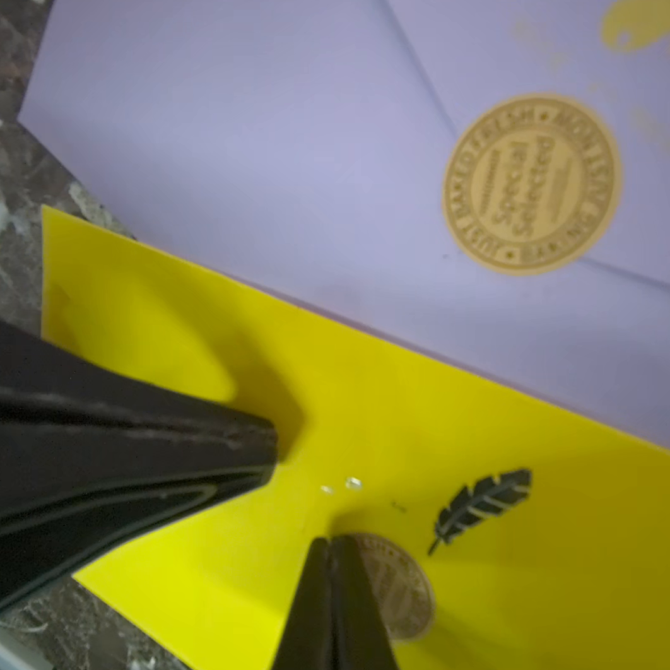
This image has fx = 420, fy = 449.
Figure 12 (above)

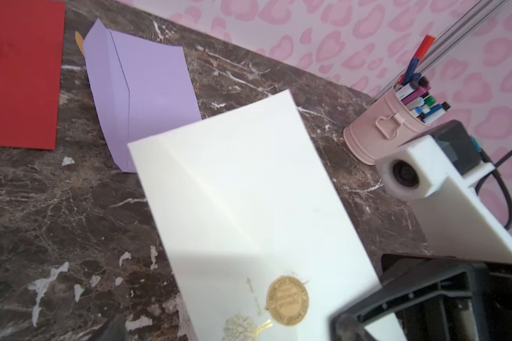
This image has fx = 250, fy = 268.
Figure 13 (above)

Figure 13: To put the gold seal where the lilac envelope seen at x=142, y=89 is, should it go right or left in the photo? Left
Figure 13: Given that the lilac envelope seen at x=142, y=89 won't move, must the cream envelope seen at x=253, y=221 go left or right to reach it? Left
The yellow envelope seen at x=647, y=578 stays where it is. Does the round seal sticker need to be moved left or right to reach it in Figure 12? Right
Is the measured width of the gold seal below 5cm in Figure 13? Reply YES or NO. YES
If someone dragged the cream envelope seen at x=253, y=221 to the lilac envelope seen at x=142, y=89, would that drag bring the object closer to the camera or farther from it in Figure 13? Farther
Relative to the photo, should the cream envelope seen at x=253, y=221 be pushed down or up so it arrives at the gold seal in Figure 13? Down
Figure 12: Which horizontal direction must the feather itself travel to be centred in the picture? Left
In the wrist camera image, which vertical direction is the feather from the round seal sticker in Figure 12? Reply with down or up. Down
